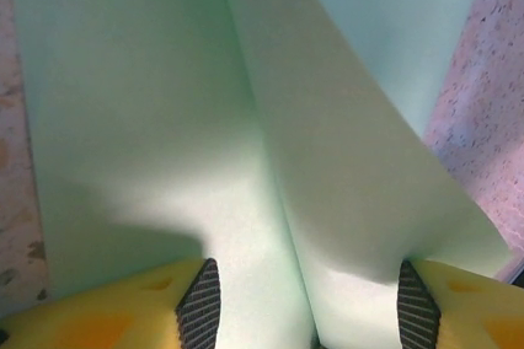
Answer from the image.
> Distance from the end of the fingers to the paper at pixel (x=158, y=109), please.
0.046m.
